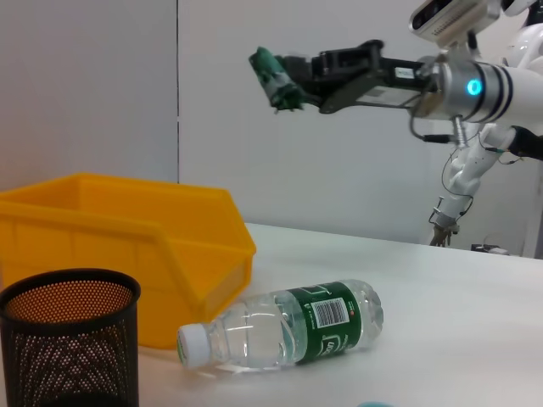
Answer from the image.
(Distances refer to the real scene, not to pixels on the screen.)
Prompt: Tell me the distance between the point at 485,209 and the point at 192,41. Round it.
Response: About 186 cm.

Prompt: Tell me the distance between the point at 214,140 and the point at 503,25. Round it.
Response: About 187 cm.

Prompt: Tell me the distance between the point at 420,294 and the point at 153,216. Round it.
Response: About 31 cm.

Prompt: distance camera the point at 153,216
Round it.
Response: About 56 cm from the camera.

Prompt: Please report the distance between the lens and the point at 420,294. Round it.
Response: 59 cm, roughly.

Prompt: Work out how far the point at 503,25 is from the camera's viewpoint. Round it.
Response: Looks like 221 cm.

